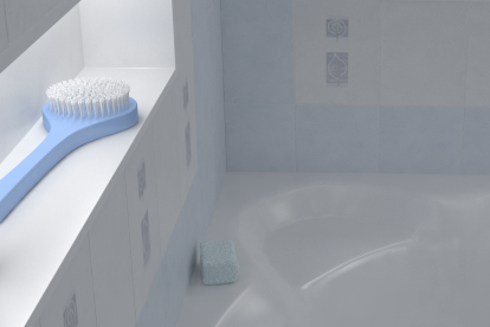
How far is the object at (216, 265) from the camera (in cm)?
258.6
